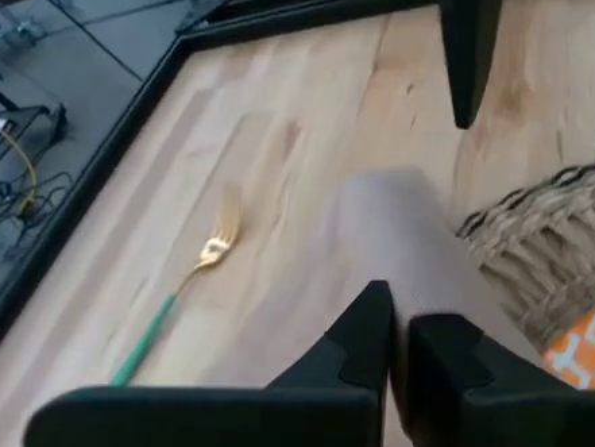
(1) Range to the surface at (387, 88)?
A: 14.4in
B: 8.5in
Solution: A: 14.4in
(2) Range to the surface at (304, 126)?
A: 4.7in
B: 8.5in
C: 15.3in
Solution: C: 15.3in
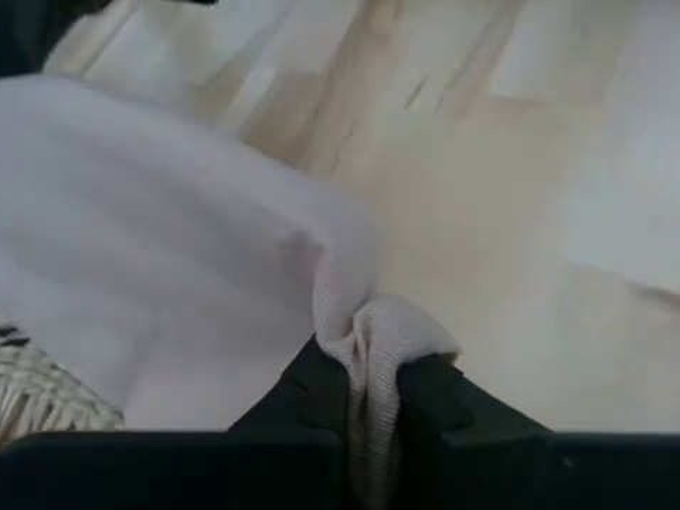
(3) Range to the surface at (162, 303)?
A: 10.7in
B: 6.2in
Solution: B: 6.2in
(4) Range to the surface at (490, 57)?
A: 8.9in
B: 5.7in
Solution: A: 8.9in
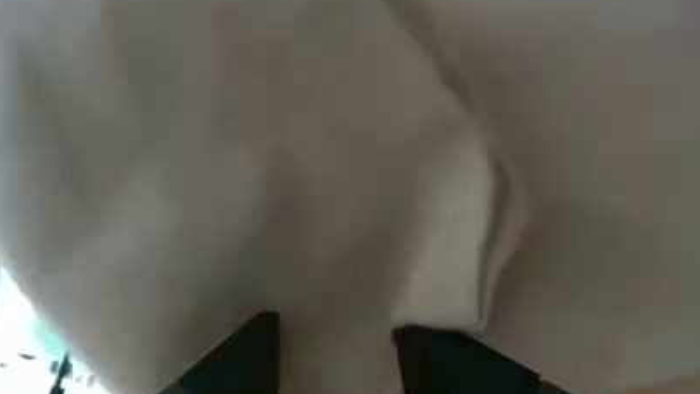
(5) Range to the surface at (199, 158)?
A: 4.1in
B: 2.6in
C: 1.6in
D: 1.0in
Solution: A: 4.1in
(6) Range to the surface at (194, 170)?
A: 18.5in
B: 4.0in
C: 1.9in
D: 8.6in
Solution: B: 4.0in
